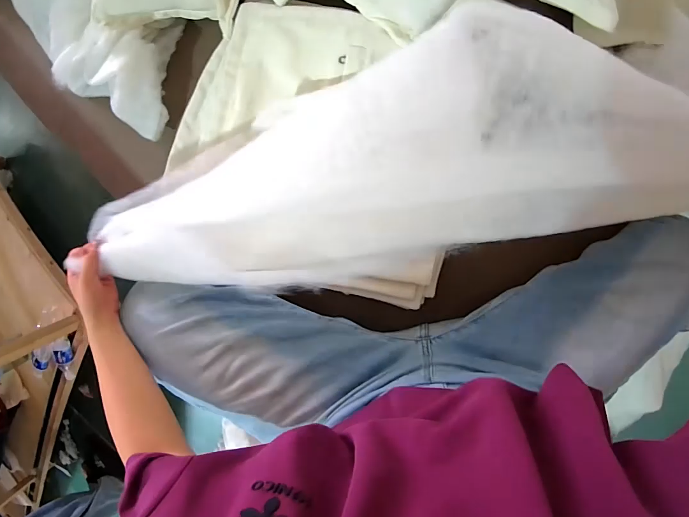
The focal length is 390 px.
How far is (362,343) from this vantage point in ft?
1.686

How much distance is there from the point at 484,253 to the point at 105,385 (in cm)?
54.0

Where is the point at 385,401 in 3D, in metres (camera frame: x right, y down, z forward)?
(0.045, 0.156, 0.407)

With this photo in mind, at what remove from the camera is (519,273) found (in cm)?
52.8

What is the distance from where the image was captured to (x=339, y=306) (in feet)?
1.885

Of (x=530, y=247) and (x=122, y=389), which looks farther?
(x=530, y=247)

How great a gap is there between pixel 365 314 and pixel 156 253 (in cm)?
30.2

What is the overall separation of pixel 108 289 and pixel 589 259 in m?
0.673

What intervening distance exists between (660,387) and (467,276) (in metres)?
0.859

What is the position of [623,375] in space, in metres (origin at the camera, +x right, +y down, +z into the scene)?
(0.379, 0.161, 0.415)

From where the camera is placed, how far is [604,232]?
1.581 feet

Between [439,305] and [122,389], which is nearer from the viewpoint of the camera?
[122,389]

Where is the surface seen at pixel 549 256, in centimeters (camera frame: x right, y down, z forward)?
(29.9, -0.2, 51.5)

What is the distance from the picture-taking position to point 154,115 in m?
0.523

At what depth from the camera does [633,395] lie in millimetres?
860

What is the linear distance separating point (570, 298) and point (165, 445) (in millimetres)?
546

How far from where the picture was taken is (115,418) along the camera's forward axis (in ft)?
1.282

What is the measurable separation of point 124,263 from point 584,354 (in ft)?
1.995

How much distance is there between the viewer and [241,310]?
1.724 feet

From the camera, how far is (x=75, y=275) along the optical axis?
0.451 m
